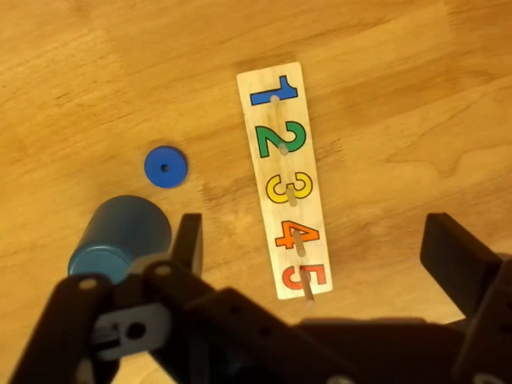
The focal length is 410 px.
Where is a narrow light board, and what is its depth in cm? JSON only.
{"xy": [272, 92], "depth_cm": 34.7}
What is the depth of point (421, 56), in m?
0.341
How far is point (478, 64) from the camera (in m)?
0.343
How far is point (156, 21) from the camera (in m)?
0.336
